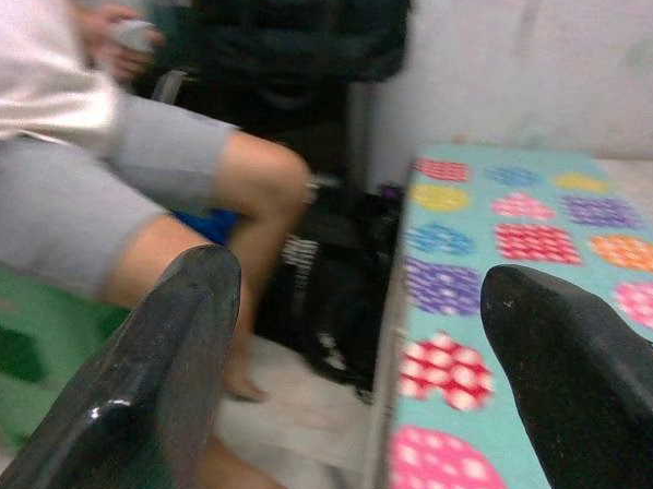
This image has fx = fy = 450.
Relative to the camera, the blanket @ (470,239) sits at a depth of 32.6 in.
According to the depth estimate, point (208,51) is 38.4 in from the camera.
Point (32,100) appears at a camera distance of 24.1 in.
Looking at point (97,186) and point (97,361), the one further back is point (97,186).
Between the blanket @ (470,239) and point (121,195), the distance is 23.3 in.
